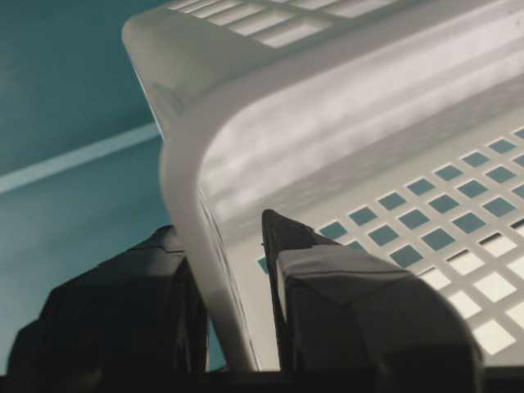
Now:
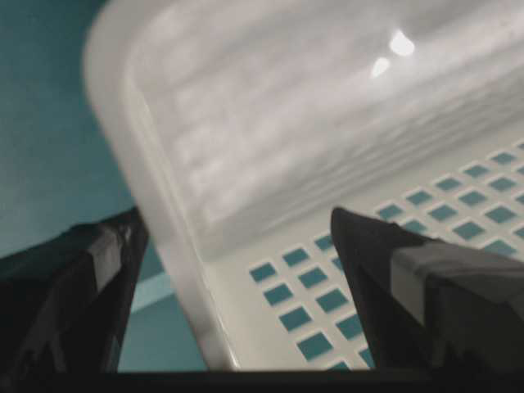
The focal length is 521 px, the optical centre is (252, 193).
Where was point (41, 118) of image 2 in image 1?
[21, 59]
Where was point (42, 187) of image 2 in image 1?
[19, 95]
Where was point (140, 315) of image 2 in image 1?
[68, 175]
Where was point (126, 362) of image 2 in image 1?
[60, 203]
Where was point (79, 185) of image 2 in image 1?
[39, 96]
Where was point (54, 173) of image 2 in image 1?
[26, 88]
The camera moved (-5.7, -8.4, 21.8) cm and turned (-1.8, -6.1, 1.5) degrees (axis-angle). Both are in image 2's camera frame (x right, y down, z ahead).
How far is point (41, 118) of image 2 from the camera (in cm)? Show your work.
Match in image 1: (21, 59)
Lens distortion: small
Without the rotation = (21, 59) rotated by (1.8, 6.1, -1.5) degrees = (80, 52)
Parallax in y = 52 − 118 = -66 px
Pixels from centre = 52 − 193 = -141 px
Depth = (focal length × move down − pixels from centre × move ahead) ÷ parallax = (521 × (-8.4) − (-141) × 21.8) ÷ (-66) = (-4376.4 − (-3073.8)) ÷ (-66) = -1302.6 ÷ (-66) = 19.7 cm
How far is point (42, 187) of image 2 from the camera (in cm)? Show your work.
Match in image 1: (19, 95)
Lens distortion: small
Without the rotation = (19, 95) rotated by (1.8, 6.1, -1.5) degrees = (79, 88)
Parallax in y = 88 − 187 = -99 px
Pixels from centre = 88 − 193 = -105 px
Depth = (focal length × move down − pixels from centre × move ahead) ÷ parallax = (521 × (-8.4) − (-105) × 21.8) ÷ (-99) = (-4376.4 − (-2289)) ÷ (-99) = -2087.4 ÷ (-99) = 21.1 cm
